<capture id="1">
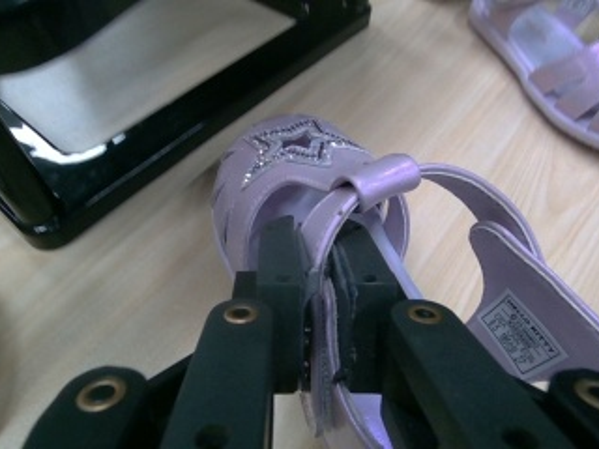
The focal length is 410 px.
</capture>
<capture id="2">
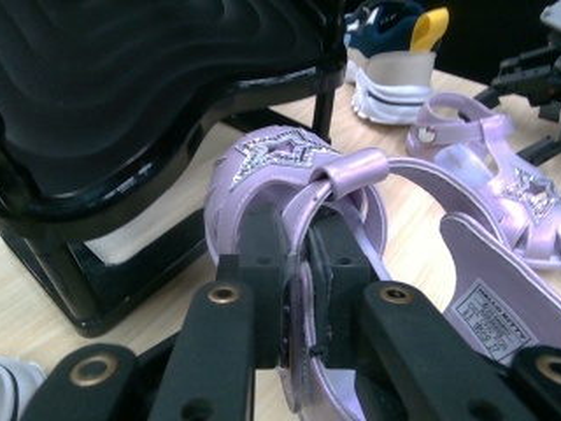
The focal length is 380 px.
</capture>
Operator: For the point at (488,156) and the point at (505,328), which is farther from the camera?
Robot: the point at (488,156)
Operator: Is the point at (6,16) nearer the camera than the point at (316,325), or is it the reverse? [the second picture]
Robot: the point at (316,325)
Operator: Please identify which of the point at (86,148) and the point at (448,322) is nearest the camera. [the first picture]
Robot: the point at (448,322)
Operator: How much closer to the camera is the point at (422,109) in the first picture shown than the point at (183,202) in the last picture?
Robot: 0.065 meters
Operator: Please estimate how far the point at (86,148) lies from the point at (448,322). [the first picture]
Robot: approx. 0.205 meters
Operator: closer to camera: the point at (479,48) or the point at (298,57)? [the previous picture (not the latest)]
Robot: the point at (298,57)
